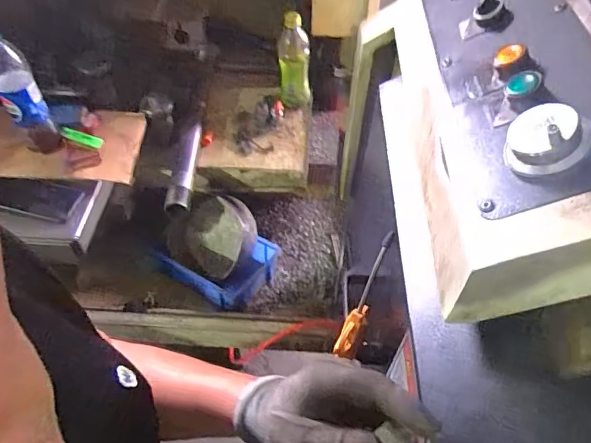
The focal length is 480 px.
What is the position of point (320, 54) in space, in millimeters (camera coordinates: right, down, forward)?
(81, -547, 1563)

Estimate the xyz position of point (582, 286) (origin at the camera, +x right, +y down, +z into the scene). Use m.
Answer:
(0.203, 0.046, 0.337)

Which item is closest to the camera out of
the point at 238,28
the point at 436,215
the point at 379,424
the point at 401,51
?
the point at 379,424

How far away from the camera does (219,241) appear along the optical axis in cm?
114.9

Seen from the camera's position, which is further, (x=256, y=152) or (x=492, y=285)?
(x=256, y=152)

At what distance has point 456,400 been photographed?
15.12 inches

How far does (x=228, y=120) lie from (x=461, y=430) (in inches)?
34.96

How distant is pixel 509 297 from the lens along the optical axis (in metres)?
0.352

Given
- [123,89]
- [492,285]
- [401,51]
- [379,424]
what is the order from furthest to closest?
[123,89], [401,51], [492,285], [379,424]

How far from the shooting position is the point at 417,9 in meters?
0.667

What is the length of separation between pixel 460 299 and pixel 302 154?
0.723 meters

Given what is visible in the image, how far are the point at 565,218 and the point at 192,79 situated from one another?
3.750 feet

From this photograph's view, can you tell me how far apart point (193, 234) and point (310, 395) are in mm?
866

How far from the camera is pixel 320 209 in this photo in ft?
4.027

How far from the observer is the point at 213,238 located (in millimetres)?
1153

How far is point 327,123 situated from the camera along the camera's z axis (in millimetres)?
1239

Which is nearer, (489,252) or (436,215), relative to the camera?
(489,252)

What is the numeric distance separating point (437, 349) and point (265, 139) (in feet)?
2.436

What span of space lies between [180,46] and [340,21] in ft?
1.745

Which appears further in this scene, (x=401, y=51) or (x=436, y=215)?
(x=401, y=51)

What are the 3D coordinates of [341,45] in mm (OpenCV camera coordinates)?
(146, -558, 1520)

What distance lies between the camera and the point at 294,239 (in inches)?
46.49

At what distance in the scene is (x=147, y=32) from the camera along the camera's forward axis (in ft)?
4.497
